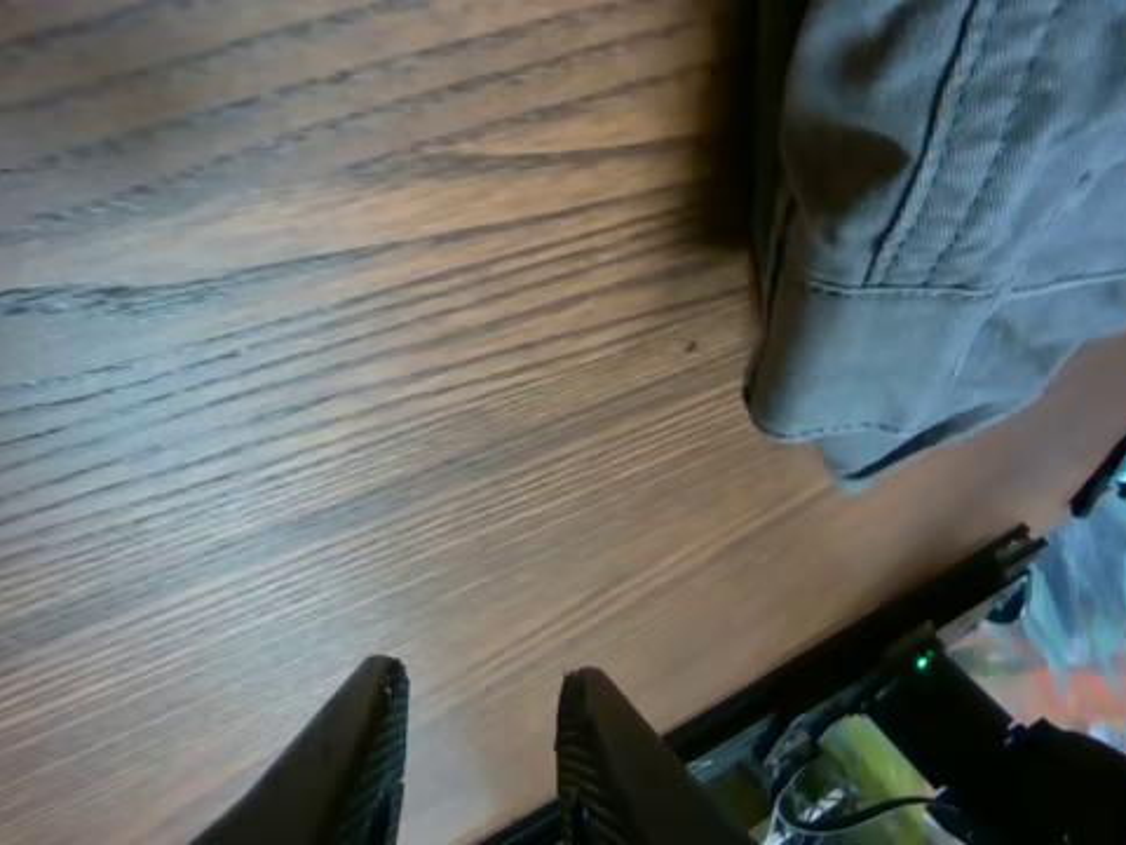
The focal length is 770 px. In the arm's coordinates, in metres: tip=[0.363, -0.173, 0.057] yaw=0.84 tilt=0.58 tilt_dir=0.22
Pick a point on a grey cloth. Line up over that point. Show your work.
Grey cloth: pixel (998, 132)
Where the gripper would land: (309, 382)
Error right in the image ≈ 0.102 m
Error up in the image ≈ 0.042 m
Image right, in the arm's axes = (cos(yaw), sin(yaw)) = (cos(0.84), sin(0.84)) = (0.667, 0.745)
Image up, in the arm's axes = (-sin(yaw), cos(yaw)) = (-0.745, 0.667)
Move = error right * image right + error up * image up = 0.102 * (0.667, 0.745) + 0.042 * (-0.745, 0.667) = (0.037, 0.104) m
Target = tip + move = (0.363, -0.173) + (0.037, 0.104) = (0.400, -0.069) m
Distance to move = sqrt(0.037^2 + 0.104^2) = 0.110 m
Lined up already (within 0.02 m)? 0.110 >= 0.02, so no
